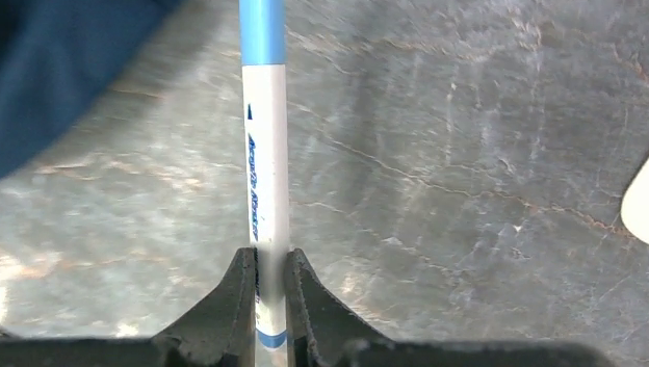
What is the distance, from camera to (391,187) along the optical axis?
8.32 inches

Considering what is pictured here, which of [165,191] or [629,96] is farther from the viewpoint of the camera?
[165,191]

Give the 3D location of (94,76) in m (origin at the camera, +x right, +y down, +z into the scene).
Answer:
(-0.090, -0.042, 0.169)

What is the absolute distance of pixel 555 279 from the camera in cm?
21.1

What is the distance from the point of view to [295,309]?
0.093m

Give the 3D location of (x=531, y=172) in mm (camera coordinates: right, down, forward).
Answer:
(89, -5, 204)

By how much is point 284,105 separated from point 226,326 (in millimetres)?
73

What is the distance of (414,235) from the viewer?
0.214 meters

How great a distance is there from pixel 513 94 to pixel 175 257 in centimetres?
17.7

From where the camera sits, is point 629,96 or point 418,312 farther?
point 418,312

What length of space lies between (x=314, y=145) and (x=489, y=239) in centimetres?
9.0

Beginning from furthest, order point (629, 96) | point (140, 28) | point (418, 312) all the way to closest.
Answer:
point (418, 312) > point (629, 96) > point (140, 28)

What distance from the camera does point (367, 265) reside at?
219 mm

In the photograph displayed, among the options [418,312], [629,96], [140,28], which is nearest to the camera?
[140,28]

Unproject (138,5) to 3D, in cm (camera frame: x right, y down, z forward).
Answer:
(-7.0, -6.7, 16.6)

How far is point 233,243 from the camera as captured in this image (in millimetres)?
224

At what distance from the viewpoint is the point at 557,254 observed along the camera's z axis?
0.688 ft

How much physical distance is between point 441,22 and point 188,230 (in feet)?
0.498

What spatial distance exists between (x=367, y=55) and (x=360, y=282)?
10.6cm

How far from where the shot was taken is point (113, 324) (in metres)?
0.241

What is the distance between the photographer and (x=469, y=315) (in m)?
0.219

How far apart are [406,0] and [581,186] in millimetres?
109

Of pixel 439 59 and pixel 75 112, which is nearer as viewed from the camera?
pixel 75 112
